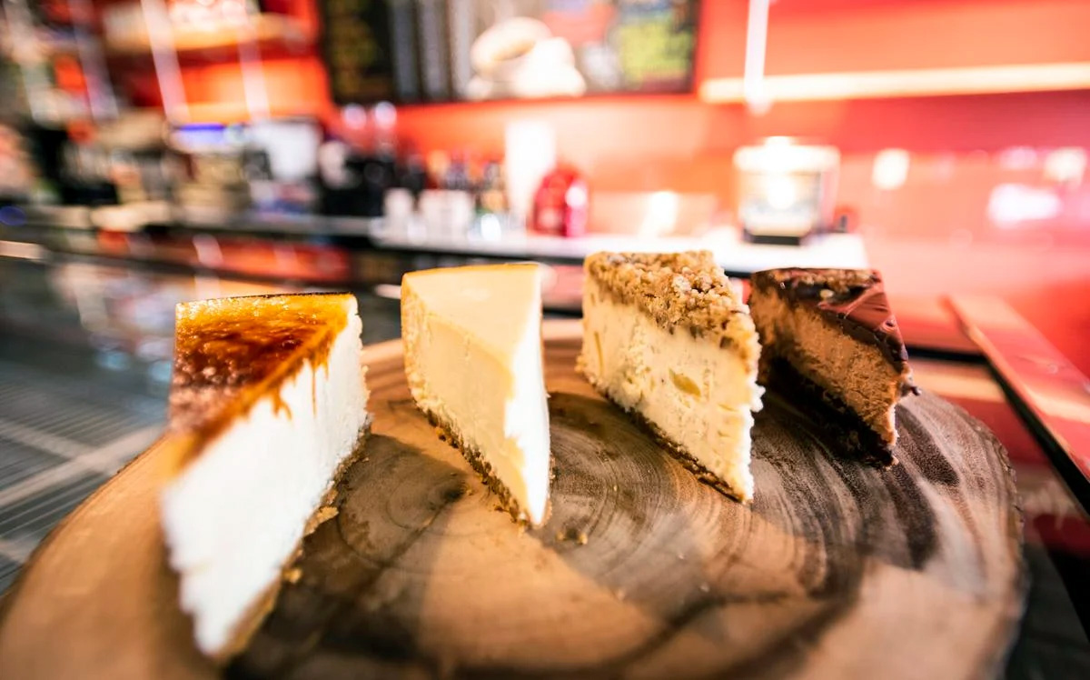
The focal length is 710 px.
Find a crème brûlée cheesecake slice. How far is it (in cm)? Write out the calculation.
Location: (255, 447)
Edges: (206, 654), (291, 297)
Size in pixels = √((291 − 206)² + (654 − 297)²) = 367 px
Actual size ≈ 11.1 cm
Depth = focal length × actual size ÷ size in pixels = 710 × 11.1 ÷ 367 = 21.5 cm
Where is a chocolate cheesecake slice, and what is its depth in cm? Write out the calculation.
Location: (834, 354)
Edges: (786, 268), (895, 461)
Size in pixels = √((895 − 786)² + (461 − 268)²) = 222 px
Actual size ≈ 8.6 cm
Depth = focal length × actual size ÷ size in pixels = 710 × 8.6 ÷ 222 = 27.5 cm
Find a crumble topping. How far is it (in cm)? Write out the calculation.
Location: (678, 294)
Edges: (589, 256), (754, 328)
Size in pixels = √((754 − 589)² + (328 − 256)²) = 180 px
Actual size ≈ 6.9 cm
Depth = focal length × actual size ÷ size in pixels = 710 × 6.9 ÷ 180 = 27.2 cm
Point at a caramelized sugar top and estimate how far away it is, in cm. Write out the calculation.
Location: (244, 352)
Edges: (170, 397), (344, 293)
Size in pixels = √((344 − 170)² + (397 − 293)²) = 203 px
Actual size ≈ 6.6 cm
Depth = focal length × actual size ÷ size in pixels = 710 × 6.6 ÷ 203 = 23.1 cm
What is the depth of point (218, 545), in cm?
19.5
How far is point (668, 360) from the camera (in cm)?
27.4
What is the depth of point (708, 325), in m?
0.25
